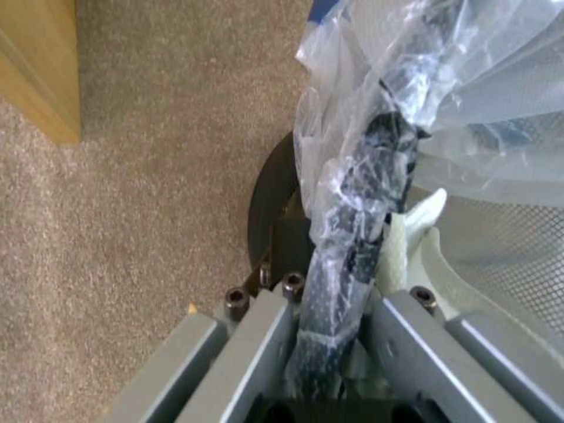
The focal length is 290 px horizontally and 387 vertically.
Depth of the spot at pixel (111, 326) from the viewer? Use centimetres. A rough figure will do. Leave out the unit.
29
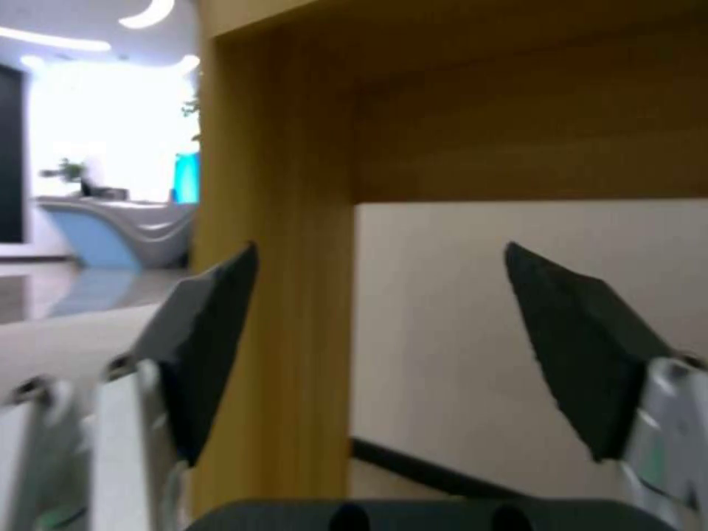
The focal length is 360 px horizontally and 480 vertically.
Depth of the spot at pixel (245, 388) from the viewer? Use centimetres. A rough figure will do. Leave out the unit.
49
